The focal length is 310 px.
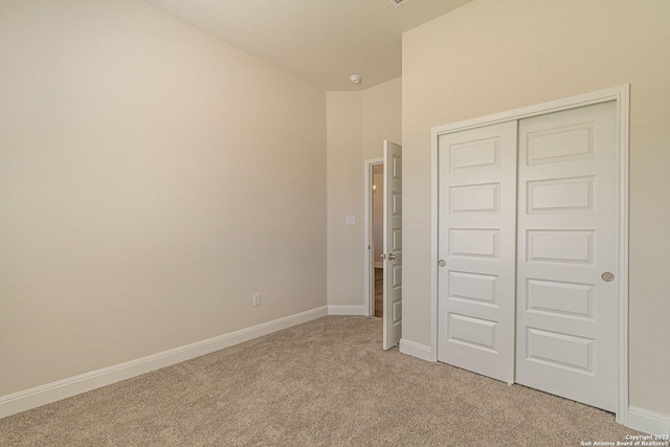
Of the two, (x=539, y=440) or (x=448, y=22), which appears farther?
(x=448, y=22)

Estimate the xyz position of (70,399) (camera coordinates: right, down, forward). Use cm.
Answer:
(-189, 126, 220)

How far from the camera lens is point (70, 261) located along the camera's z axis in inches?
88.6

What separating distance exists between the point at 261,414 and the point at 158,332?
4.25 ft

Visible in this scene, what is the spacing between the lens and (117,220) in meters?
2.46

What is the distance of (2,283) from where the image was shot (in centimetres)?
200

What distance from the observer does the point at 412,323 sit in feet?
9.62

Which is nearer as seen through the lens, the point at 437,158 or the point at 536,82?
the point at 536,82

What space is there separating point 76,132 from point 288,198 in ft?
6.73

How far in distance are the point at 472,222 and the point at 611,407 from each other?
147cm

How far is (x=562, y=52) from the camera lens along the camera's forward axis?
6.96 ft

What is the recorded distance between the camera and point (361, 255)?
4.25m

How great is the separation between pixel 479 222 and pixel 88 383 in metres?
3.28

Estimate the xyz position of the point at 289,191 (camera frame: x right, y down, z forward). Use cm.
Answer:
(-56, -40, 380)

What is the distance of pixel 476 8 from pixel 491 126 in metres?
0.98

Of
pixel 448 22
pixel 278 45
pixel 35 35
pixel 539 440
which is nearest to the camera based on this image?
pixel 539 440

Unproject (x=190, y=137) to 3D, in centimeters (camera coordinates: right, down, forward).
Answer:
(-136, -80, 289)

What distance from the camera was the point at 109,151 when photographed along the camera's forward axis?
242 cm

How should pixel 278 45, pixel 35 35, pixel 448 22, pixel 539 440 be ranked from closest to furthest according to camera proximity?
1. pixel 539 440
2. pixel 35 35
3. pixel 448 22
4. pixel 278 45

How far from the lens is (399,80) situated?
3.89m

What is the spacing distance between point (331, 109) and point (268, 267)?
2.33m

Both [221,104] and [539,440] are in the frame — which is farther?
[221,104]

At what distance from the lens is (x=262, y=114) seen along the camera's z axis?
3.50 meters
